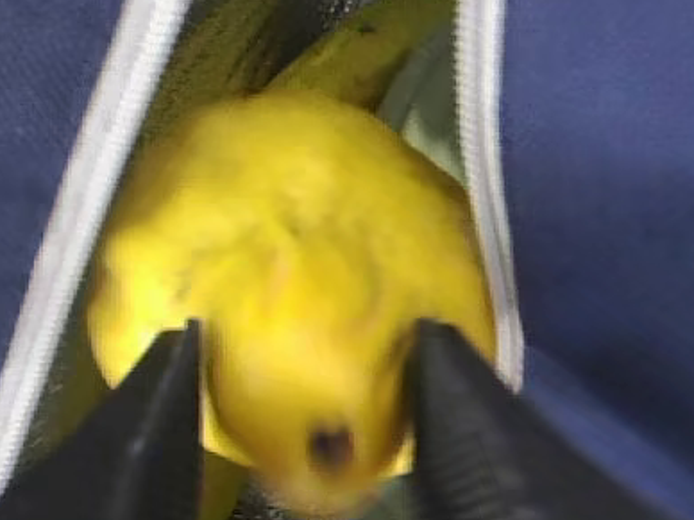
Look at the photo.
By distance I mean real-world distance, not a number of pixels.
d(pixel (505, 519), pixel (84, 490)) - 3.9 centimeters.
lens-to-pixel (333, 383) distance - 11.5 centimeters.
more distant of pixel (84, 490) / pixel (660, 495) - Pixel (660, 495).
line length pixel (519, 495) to pixel (555, 467) - 0.6 centimeters.
depth of pixel (102, 513) - 7.9 centimeters.
true distance pixel (333, 383) to pixel (660, 495) - 5.8 centimeters.
pixel (505, 519) camera depth - 8.4 centimeters.
